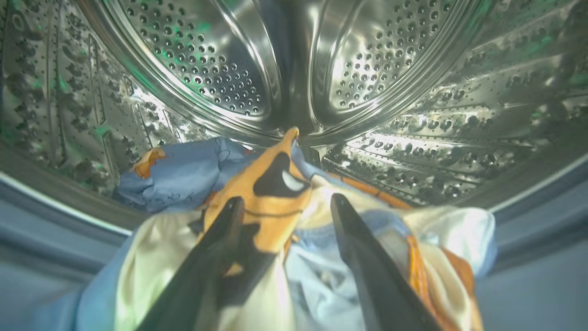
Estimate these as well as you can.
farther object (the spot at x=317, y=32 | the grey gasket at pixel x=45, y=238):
The spot at x=317, y=32
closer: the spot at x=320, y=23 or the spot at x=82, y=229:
The spot at x=82, y=229
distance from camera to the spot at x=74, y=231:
111mm
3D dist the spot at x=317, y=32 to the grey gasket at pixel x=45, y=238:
329mm
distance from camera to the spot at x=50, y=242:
99mm
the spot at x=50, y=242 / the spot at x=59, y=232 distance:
6mm
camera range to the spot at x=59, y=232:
104mm
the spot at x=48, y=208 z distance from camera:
105mm
